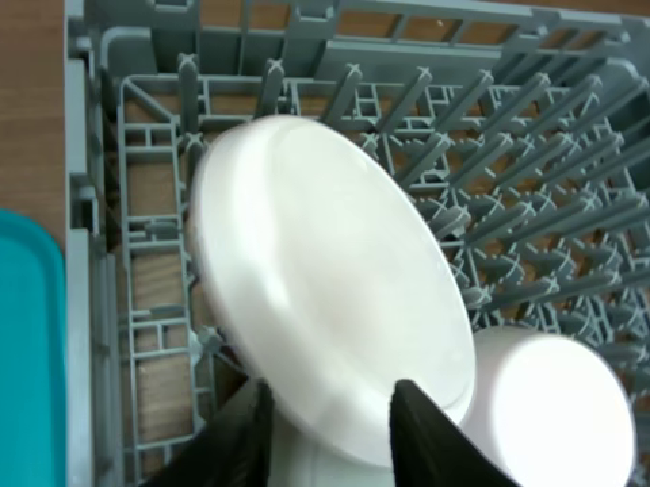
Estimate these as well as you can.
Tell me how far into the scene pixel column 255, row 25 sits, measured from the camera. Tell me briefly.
12.6 inches, roughly.

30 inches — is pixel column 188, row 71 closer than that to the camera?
Yes

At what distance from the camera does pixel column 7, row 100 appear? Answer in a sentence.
I'd estimate 12.5 inches.

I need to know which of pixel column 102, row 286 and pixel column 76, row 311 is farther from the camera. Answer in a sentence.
The farther one is pixel column 102, row 286.

